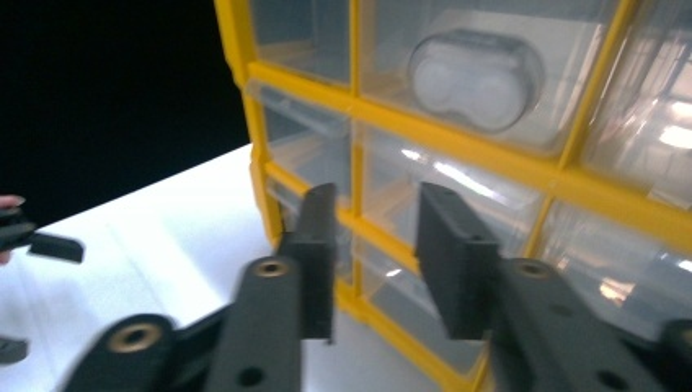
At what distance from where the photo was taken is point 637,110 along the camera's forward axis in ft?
0.40

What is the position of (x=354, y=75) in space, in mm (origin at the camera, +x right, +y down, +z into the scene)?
(6, -70, 208)

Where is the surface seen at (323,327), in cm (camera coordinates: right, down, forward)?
(-0.5, 3.0, 8.1)

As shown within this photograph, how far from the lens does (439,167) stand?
19.4 cm

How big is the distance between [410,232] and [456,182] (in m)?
0.06

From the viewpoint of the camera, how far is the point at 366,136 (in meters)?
0.22

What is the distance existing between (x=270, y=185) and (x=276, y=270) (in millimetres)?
287

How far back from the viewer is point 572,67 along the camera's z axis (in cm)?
12.9

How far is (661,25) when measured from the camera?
0.11 metres

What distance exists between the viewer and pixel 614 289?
0.510 feet

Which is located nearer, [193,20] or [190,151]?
[193,20]

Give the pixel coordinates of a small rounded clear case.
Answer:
(475, 77)

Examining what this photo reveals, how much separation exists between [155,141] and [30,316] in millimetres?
933

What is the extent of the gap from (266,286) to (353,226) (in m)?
0.21

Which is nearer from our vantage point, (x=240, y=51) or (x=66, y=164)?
(x=240, y=51)

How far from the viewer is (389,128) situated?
0.668 feet

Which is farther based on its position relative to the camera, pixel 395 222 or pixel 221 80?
pixel 221 80

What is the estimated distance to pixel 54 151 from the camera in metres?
1.01
